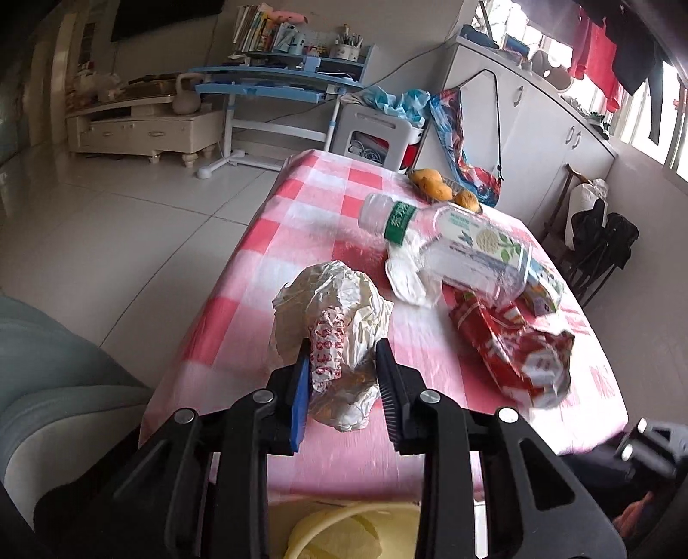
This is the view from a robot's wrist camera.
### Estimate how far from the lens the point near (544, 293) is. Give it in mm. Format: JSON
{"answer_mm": 225}

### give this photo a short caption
gripper clearing up a messy table at home

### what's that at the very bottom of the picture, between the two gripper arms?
it's a yellowish round container, like a bin or bucket, only partly in view.

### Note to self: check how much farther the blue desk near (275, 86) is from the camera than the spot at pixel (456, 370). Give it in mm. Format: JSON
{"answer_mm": 627}

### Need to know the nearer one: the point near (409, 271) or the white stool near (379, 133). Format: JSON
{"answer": "point near (409, 271)"}

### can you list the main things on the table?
crumpled wrappers, a clear bottle, white tissue, orange-yellow fruit

